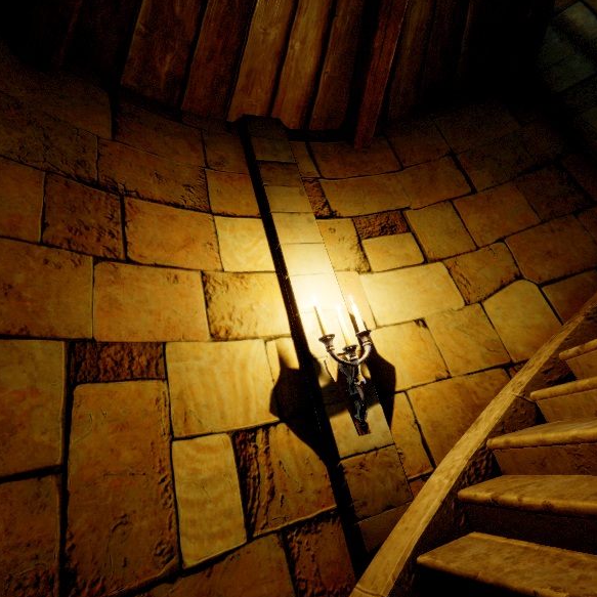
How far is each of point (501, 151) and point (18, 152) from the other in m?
4.70

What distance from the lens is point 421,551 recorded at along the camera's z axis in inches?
76.0

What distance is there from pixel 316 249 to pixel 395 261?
91 centimetres

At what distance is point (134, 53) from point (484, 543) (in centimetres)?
461

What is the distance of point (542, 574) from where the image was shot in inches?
54.2

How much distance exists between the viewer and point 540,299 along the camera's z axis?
326cm

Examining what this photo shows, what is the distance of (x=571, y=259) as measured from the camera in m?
3.34

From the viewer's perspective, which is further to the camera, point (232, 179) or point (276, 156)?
point (276, 156)

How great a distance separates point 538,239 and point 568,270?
0.43 m

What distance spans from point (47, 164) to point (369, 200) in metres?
3.03

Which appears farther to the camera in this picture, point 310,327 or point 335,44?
point 335,44

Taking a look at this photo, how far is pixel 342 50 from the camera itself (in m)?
3.51

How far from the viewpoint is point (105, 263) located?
7.31 ft

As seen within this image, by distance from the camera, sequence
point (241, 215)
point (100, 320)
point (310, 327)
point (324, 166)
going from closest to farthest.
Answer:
point (100, 320) → point (310, 327) → point (241, 215) → point (324, 166)

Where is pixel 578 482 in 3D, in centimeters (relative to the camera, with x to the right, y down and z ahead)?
(137, 90, 164)

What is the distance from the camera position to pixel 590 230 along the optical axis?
3388 millimetres

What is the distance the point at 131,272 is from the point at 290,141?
8.83 feet

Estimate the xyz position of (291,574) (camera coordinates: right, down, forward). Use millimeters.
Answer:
(-46, 1657, 1947)

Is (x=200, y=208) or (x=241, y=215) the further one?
(x=241, y=215)

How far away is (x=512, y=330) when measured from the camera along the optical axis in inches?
125

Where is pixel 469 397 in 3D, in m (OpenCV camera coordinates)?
(1.49, 0.87, 2.91)

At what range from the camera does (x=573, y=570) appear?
4.41 ft

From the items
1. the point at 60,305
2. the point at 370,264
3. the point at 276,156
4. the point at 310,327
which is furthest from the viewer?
the point at 276,156
